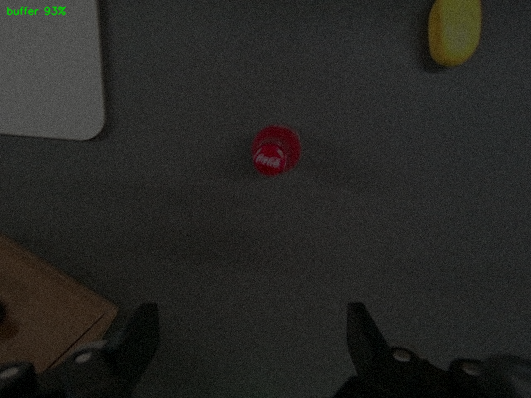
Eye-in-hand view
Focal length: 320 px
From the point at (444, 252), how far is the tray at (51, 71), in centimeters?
~60.5cm
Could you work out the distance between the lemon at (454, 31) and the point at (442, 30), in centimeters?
~1.2cm
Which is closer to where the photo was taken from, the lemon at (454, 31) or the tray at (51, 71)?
the lemon
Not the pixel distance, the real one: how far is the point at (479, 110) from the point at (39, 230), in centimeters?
~65.9cm
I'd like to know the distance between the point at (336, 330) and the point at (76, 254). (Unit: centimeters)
~43.2cm
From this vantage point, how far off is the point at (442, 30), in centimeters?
~35.0cm
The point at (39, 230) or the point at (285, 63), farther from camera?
the point at (39, 230)
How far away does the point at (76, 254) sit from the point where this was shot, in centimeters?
~50.4cm
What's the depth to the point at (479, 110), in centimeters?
~40.7cm
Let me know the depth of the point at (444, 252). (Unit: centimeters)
~45.9cm
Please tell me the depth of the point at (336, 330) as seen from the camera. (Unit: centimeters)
~50.4cm
